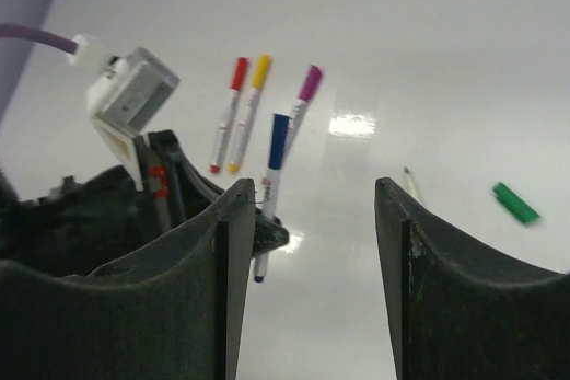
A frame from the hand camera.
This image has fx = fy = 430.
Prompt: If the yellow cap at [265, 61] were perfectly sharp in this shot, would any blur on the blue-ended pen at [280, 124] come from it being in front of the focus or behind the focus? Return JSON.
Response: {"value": "in front of the focus"}

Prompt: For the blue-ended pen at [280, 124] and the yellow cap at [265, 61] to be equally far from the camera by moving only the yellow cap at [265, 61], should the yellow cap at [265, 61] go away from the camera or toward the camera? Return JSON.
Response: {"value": "toward the camera"}

